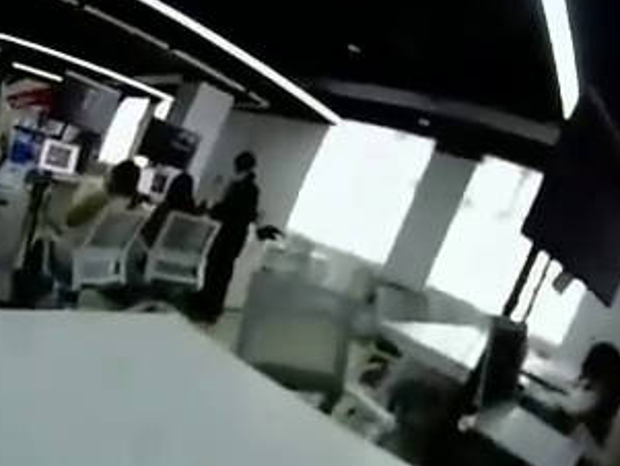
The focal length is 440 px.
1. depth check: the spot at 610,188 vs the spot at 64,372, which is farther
The more distant is the spot at 610,188.
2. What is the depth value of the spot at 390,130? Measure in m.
The depth is 5.497 m.
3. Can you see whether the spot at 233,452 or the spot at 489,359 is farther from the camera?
The spot at 489,359 sits farther back.
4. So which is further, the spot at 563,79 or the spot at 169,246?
The spot at 169,246.
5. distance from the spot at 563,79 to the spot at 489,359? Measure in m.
Straight line: 2.040 m.
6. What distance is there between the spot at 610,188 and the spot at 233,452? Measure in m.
They're about 1.012 m apart.
